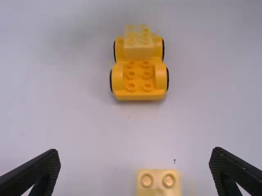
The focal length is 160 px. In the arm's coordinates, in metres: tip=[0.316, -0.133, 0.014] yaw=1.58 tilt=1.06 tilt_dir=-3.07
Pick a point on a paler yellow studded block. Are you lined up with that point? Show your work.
Paler yellow studded block: pixel (139, 48)
Where the gripper would land if it went straight down: (140, 168)
Gap right in the picture ≈ 0.002 m
Gap up in the picture ≈ 0.117 m
Picture right, in the arm's axes = (cos(yaw), sin(yaw)) = (cos(1.58), sin(1.58)) = (-0.009, 1.000)
Picture up, in the arm's axes = (-sin(yaw), cos(yaw)) = (-1.000, -0.009)
Move = gap right × picture right + gap up × picture up = 0.002 × (-0.009, 1.000) + 0.117 × (-1.000, -0.009) = (-0.117, 0.001) m
Target = tip + move = (0.316, -0.133) + (-0.117, 0.001) = (0.199, -0.132) m
Distance to move = √((-0.117)² + 0.001²) = 0.117 m
Lined up (within 0.02 m)? 0.117 ≥ 0.02, so no
